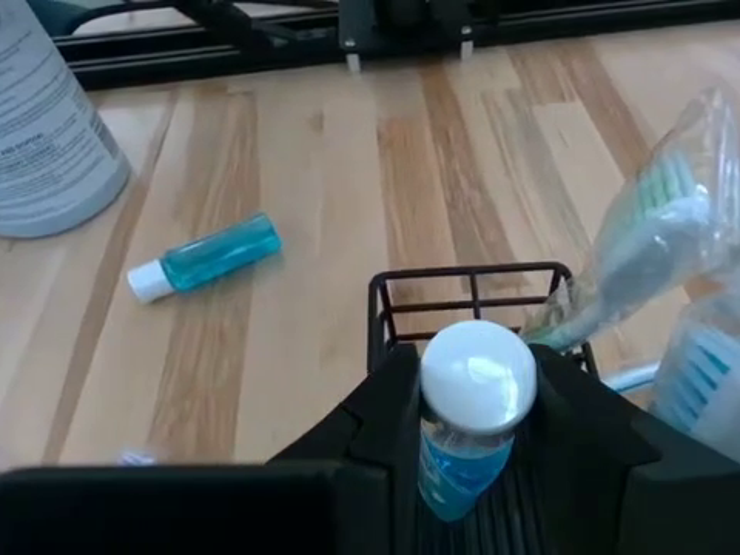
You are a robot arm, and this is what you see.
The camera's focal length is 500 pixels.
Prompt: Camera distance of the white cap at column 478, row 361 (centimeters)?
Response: 9.4 centimetres

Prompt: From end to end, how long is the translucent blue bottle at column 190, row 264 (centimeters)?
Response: 9.1 centimetres

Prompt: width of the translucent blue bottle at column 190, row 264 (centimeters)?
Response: 2.6 centimetres

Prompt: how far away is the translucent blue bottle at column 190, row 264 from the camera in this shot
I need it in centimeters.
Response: 30.5 centimetres

